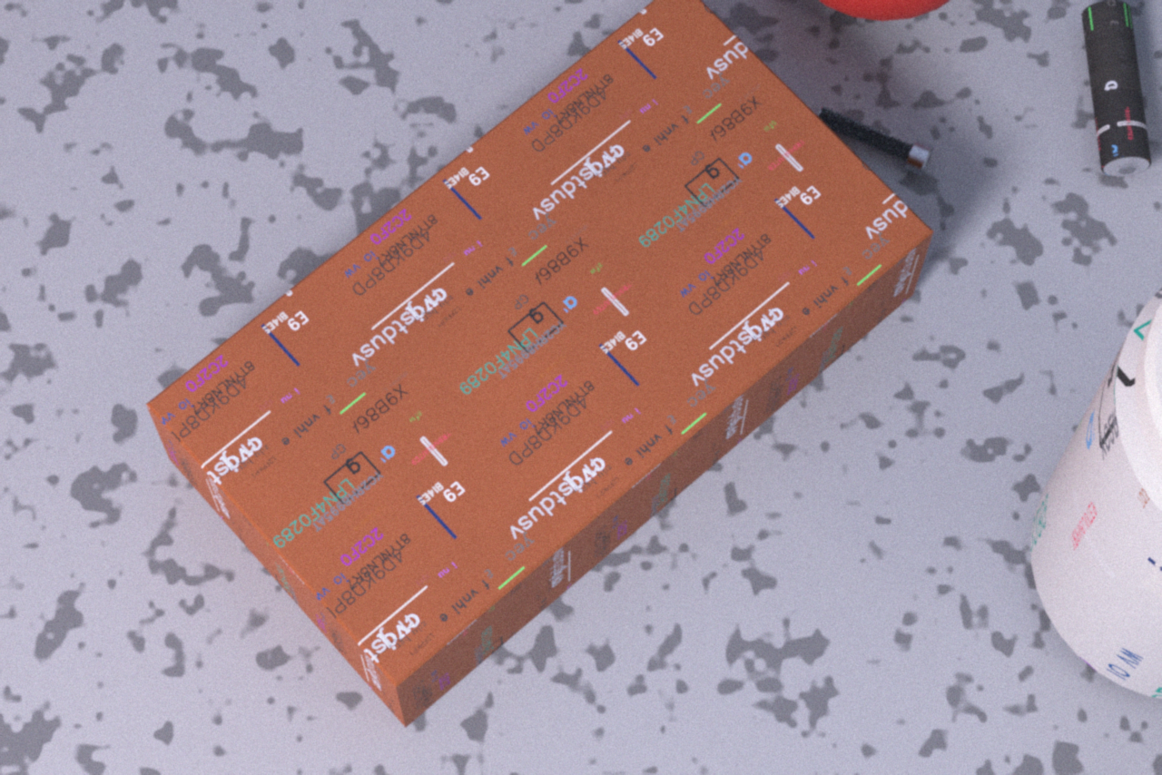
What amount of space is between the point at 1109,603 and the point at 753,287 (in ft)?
0.409

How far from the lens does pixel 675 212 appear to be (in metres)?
0.738

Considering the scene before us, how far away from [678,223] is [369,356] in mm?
90

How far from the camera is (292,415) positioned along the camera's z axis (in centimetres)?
71.8

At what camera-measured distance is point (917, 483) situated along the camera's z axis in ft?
2.503

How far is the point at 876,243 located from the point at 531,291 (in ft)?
0.305

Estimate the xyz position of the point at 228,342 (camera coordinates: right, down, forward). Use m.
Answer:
(-0.093, -0.012, 0.725)

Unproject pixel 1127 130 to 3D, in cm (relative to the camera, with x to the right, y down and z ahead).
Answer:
(15.5, -7.3, 78.4)

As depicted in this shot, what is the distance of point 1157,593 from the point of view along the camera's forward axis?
0.664 meters

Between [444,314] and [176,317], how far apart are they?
0.093 metres

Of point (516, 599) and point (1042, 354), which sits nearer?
point (516, 599)

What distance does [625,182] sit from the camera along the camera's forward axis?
74.1 centimetres

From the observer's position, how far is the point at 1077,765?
736 millimetres

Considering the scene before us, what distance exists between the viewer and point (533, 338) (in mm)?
726

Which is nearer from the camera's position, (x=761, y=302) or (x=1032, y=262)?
(x=761, y=302)

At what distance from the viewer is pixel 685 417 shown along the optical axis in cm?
71.9
